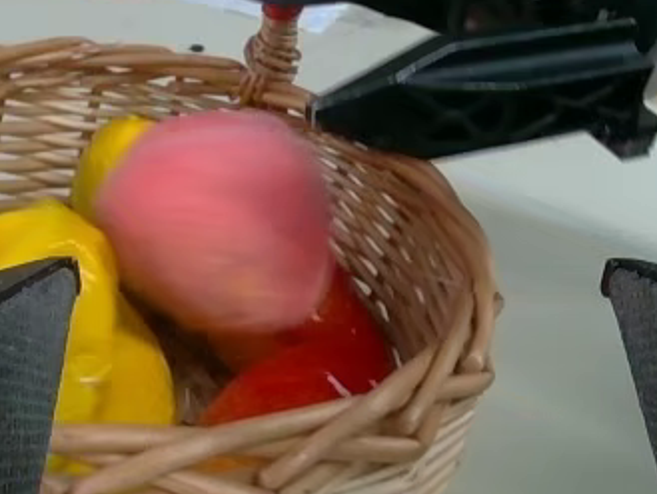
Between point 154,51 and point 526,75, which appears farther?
point 154,51

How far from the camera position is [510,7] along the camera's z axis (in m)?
0.209

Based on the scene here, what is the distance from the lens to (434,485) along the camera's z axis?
18.2cm

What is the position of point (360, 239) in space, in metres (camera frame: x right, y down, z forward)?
(0.010, -0.003, 0.268)

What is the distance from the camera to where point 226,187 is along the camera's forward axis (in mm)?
209

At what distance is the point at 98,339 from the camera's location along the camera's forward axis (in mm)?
201

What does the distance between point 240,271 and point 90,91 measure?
10.6cm

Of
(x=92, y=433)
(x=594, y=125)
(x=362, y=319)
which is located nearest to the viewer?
(x=92, y=433)

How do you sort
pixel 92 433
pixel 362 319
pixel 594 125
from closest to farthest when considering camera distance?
pixel 92 433 → pixel 594 125 → pixel 362 319

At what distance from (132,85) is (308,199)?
0.322 ft

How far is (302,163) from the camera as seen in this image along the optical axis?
218mm

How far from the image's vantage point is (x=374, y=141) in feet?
0.528

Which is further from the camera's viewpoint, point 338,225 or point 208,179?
point 338,225

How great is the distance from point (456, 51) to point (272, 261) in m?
0.085

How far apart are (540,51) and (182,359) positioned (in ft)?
0.522

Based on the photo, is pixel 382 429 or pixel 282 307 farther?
pixel 282 307

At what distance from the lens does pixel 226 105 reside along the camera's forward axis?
0.924ft

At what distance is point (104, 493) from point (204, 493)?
0.055 ft

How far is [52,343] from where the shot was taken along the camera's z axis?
9.4 centimetres

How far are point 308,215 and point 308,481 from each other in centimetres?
9.2

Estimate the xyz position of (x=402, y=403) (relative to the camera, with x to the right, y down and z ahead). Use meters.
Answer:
(0.014, 0.030, 0.155)

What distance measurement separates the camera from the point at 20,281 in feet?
0.281

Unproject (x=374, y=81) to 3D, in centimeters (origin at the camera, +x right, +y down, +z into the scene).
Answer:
(0.8, -3.1, 14.9)
